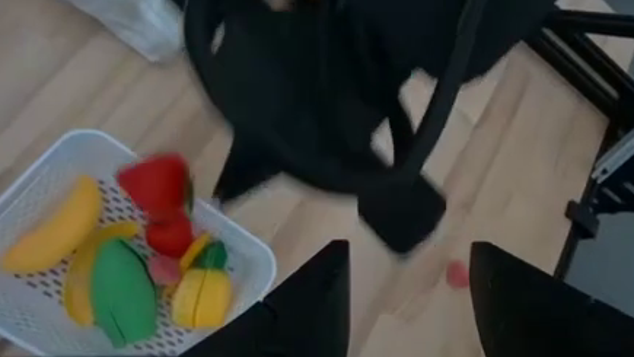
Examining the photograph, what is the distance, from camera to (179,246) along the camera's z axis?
1.415ft

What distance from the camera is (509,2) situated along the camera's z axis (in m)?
0.14

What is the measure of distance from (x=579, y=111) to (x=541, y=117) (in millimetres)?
80

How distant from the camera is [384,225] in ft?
0.73

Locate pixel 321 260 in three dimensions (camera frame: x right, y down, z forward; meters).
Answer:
(0.001, 0.016, 0.094)

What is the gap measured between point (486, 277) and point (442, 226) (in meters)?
0.49

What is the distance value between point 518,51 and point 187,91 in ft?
1.54

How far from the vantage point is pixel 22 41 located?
0.46 m

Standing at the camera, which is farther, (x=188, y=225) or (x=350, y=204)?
(x=350, y=204)

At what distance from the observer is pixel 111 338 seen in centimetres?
38.9

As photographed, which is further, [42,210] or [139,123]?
[139,123]

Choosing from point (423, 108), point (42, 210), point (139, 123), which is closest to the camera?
point (42, 210)

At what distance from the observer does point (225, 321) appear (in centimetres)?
43.3

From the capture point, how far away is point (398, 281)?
20.58 inches

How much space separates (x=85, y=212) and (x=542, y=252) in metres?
0.53

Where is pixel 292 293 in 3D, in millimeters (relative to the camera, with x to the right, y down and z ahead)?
(-4, 19, 79)

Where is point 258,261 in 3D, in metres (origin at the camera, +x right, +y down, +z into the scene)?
(-0.051, 0.075, 0.430)

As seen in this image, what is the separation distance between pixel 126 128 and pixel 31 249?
0.13 metres

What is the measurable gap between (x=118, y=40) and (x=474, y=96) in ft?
1.41

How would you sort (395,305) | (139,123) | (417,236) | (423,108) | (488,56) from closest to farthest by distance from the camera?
(488,56) → (417,236) → (139,123) → (395,305) → (423,108)

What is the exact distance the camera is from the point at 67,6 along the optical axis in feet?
1.56

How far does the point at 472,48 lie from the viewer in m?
0.14

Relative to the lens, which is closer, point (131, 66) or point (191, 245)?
point (191, 245)
